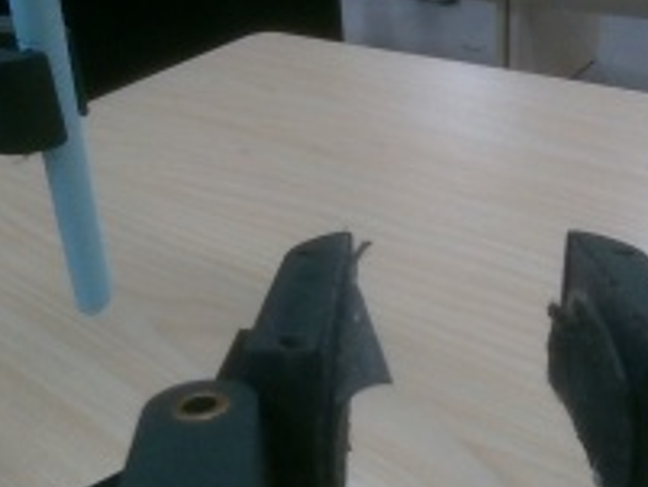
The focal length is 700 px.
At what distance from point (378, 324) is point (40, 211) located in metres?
0.244

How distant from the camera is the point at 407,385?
0.281m

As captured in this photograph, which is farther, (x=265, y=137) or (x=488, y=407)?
(x=265, y=137)

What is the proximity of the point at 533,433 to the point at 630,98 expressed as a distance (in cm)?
30.9

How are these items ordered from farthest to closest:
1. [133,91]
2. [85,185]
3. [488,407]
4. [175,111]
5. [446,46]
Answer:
[446,46], [133,91], [175,111], [488,407], [85,185]

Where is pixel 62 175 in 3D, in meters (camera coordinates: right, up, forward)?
(-0.063, 0.017, 0.178)

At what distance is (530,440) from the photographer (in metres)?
0.249

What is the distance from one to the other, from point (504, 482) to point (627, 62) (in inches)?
79.49

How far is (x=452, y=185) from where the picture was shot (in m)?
0.402

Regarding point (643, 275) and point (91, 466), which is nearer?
point (643, 275)

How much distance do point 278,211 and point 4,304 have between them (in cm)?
14.8

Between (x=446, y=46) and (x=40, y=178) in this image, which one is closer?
(x=40, y=178)

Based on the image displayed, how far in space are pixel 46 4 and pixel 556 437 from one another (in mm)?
210

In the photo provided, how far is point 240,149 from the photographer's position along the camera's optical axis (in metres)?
0.479

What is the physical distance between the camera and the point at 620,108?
45.8 centimetres

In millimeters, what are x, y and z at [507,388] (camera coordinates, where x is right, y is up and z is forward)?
(73, -57, 272)

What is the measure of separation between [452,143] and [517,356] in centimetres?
19.5

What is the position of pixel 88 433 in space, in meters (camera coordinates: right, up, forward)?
(-0.092, -0.075, 0.288)

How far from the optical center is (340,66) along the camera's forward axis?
0.586 m

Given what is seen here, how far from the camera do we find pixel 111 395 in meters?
0.304

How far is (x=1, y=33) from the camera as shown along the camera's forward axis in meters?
0.177

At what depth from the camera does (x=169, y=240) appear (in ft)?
1.304

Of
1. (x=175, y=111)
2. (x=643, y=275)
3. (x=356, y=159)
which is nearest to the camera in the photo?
(x=643, y=275)
